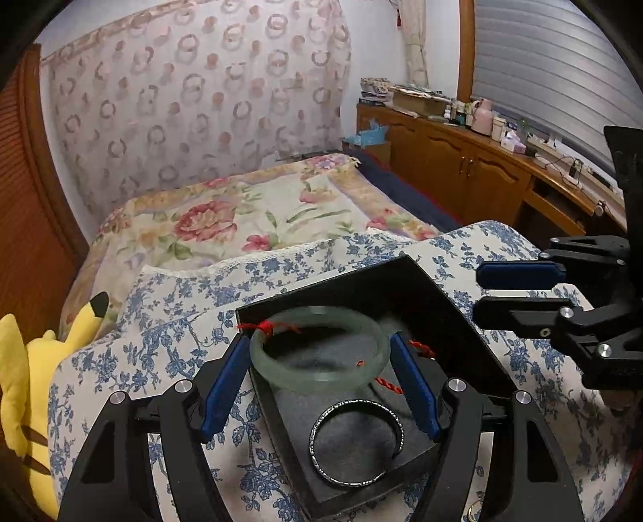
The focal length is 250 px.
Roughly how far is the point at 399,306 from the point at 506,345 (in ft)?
0.39

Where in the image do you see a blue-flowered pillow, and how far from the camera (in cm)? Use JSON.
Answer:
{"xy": [161, 353], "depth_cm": 17.8}

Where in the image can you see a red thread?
[268, 326]

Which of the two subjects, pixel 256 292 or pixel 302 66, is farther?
pixel 302 66

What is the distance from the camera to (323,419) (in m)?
0.14

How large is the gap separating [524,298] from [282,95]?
196.1 centimetres

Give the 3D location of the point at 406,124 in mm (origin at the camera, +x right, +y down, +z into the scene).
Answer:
(588, -1026, 1410)

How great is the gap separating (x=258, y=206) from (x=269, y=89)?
120.3cm

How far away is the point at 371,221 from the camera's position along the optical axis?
2.624 ft

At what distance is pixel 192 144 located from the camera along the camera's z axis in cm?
142.8

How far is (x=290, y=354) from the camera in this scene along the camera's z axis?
0.576 feet

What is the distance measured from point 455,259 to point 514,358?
135 millimetres

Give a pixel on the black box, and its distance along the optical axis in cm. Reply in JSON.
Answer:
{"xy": [438, 296], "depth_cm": 15.6}

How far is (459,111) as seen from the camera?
4.093 feet

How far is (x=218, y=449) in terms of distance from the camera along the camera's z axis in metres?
0.13

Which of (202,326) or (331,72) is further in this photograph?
(331,72)

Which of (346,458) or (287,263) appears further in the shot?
(287,263)

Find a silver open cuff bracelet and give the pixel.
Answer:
[356, 442]

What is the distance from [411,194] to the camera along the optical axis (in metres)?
0.95

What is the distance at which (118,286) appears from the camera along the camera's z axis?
0.56m

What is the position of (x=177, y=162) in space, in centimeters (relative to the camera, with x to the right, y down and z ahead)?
(-105.0, -81.1, 145.2)
